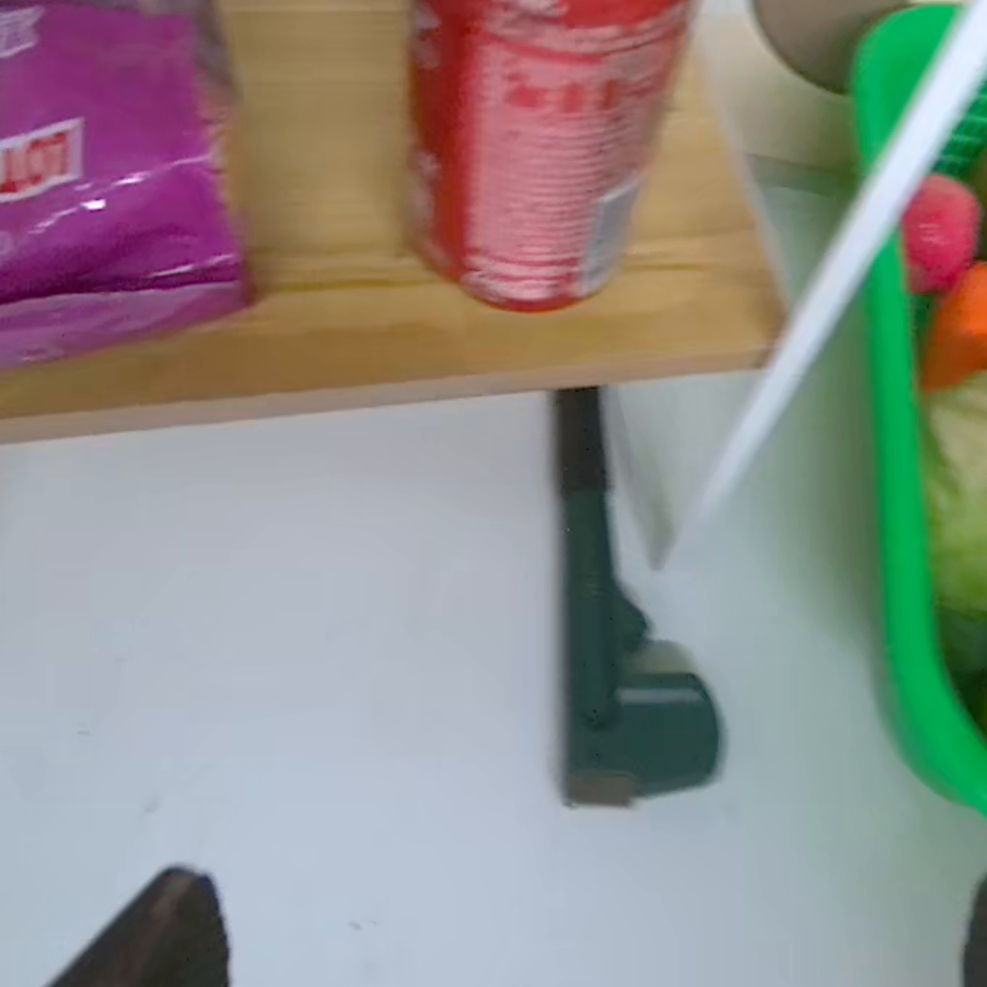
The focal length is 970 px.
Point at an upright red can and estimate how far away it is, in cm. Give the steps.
Location: (555, 29)
Endpoints: (412, 33), (687, 33)
Apparent size = 687 - 412 = 275 px
Real size ~ 5.8 cm
Depth = focal length * real size / apparent size = 970 * 5.8 / 275 = 20.5 cm
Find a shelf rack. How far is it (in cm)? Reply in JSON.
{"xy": [325, 135], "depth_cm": 29.7}
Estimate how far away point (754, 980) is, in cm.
34.4
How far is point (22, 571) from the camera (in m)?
0.38
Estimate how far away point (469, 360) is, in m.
0.27
